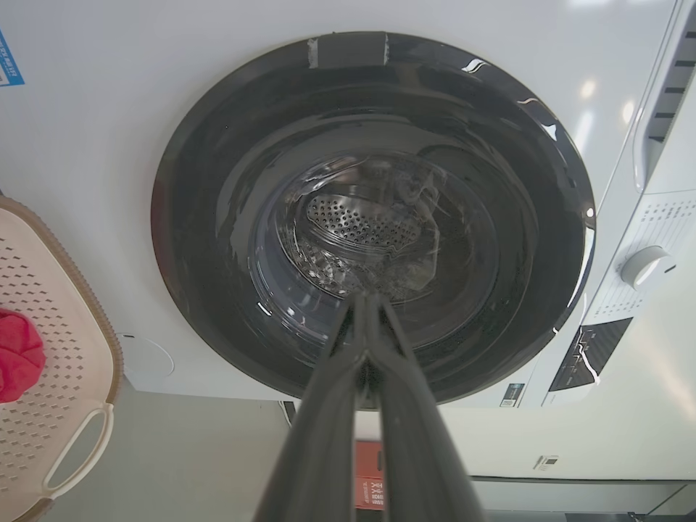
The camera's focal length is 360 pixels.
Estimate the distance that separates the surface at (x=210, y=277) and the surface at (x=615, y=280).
about 50.7 cm
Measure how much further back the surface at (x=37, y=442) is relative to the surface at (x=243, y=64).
about 11.8 cm
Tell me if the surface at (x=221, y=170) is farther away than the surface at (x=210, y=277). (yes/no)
no
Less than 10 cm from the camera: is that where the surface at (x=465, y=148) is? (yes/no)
no
